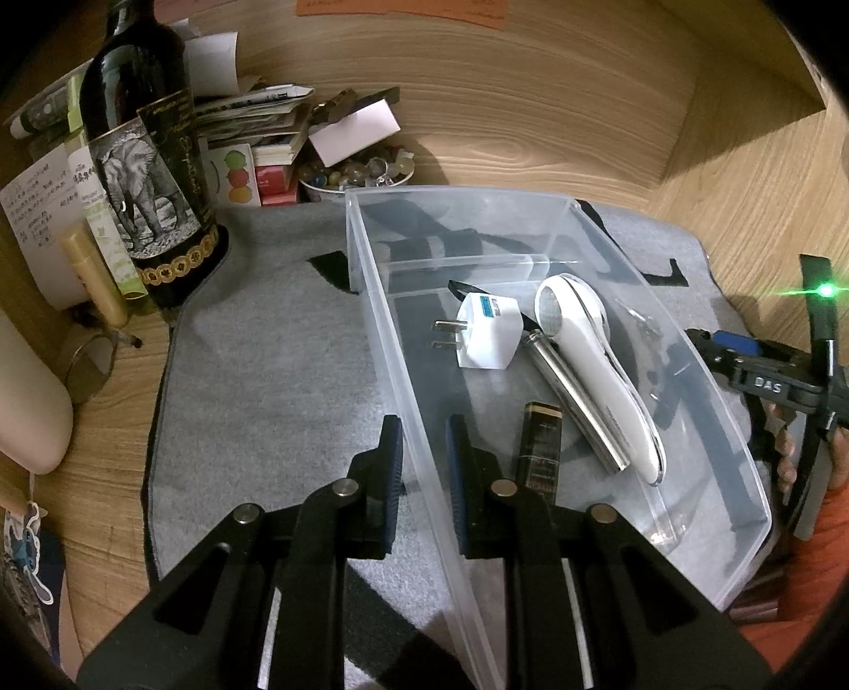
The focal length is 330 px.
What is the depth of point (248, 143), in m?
0.176
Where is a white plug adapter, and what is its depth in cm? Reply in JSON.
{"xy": [486, 335], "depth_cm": 16.6}
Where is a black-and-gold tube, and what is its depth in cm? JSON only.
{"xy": [539, 446], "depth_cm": 15.1}
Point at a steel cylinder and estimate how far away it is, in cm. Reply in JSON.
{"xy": [573, 398], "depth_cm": 17.3}
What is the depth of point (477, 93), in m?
0.269
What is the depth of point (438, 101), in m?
0.273
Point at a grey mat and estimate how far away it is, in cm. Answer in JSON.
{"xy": [266, 345], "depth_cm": 18.4}
